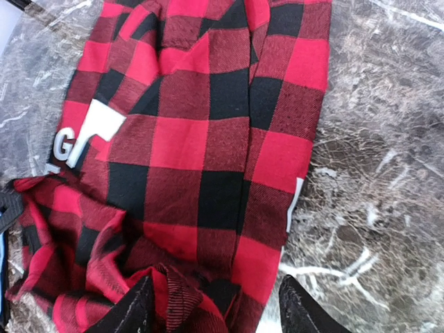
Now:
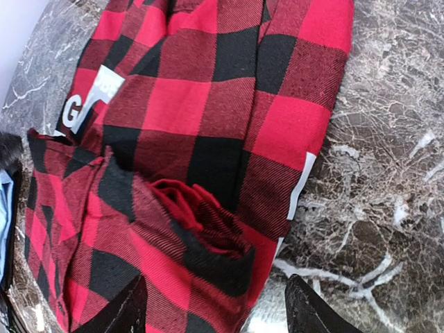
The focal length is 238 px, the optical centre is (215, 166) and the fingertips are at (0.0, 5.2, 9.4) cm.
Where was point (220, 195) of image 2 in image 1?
[228, 218]
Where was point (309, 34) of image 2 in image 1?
[293, 77]
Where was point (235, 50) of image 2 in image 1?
[229, 91]
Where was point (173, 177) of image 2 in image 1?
[185, 208]
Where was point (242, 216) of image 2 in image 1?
[248, 233]
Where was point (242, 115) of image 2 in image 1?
[240, 151]
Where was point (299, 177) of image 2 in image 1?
[292, 199]
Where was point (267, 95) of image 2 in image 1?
[260, 131]
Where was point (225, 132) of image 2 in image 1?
[227, 166]
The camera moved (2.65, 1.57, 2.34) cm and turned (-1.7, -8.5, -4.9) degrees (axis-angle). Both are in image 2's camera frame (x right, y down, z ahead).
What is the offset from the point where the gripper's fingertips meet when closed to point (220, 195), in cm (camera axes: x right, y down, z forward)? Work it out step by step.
Match in image 1: (228, 218)
Lens distortion: small
Without the rotation = (228, 218) rotated by (1.7, 8.5, 4.9) degrees = (259, 214)
Parallax in x = 259 − 220 = 39 px
Pixels from centre = 259 − 215 = 44 px
Depth = (focal length × move right − pixels from centre × move ahead) ÷ parallax = (238 × 2.65 − 44 × 2.34) ÷ 39 = (630.7 − 102.96) ÷ 39 = 527.74 ÷ 39 = 13.5 cm
Right of the camera = (x − centre x) × depth ÷ focal length = (220 − 215) × 13.5 ÷ 238 = 0.3 cm
Down from the camera = (y − centre y) × depth ÷ focal length = (195 − 166) × 13.5 ÷ 238 = 1.6 cm
Offset = (right, down, depth) − fingertips = (0.3, 1.6, 13.5) − (0.0, 5.2, 9.4) = (0.3, -3.6, 4.1) cm
If I closed now, would that point be between the fingertips? no
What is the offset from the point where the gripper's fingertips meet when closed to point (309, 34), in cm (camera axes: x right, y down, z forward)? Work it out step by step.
Match in image 1: (293, 77)
Lens distortion: too large to triangulate
Estimated depth ≈ 11.5 cm
Right of the camera ≈ 5.4 cm
Down from the camera ≈ -7.6 cm
Offset = (right, down, depth) − fingertips = (5.4, -7.6, 11.5) − (0.0, 5.2, 9.4) = (5.4, -12.8, 2.1) cm
If I closed now, would that point be between the fingertips? no
